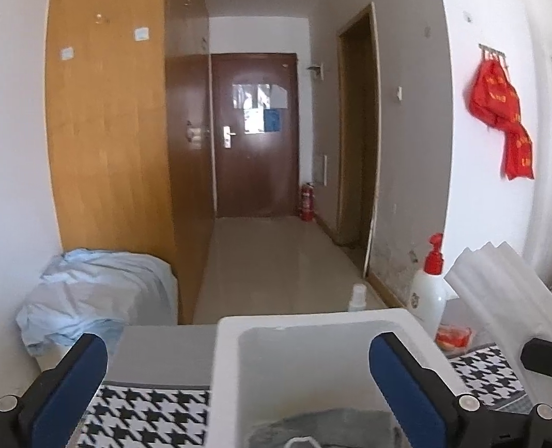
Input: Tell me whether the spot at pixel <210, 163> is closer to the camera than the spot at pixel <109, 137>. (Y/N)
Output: N
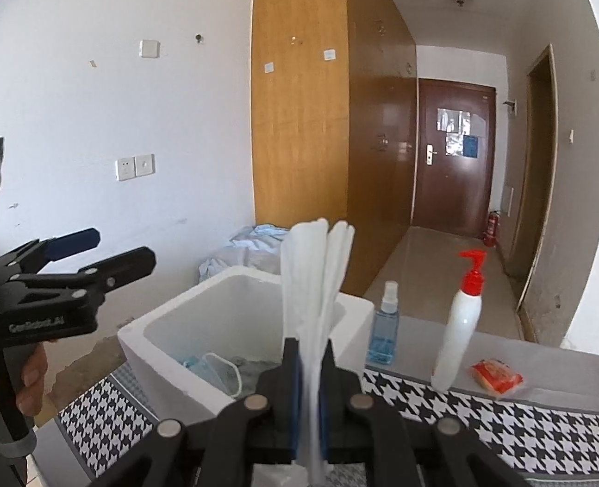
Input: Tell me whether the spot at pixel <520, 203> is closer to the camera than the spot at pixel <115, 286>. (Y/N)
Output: N
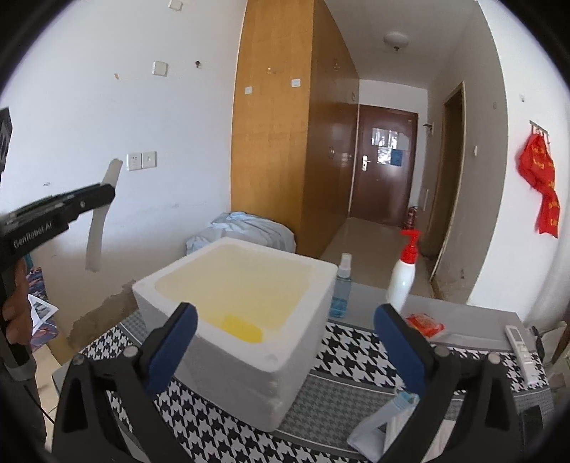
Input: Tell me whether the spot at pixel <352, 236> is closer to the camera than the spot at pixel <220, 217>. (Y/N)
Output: N
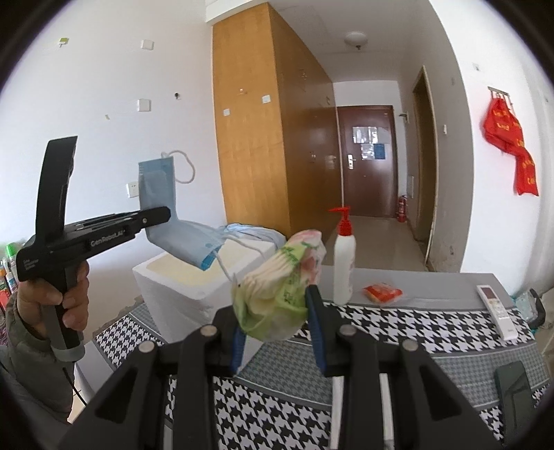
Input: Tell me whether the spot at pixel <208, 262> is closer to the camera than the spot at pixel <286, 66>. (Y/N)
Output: Y
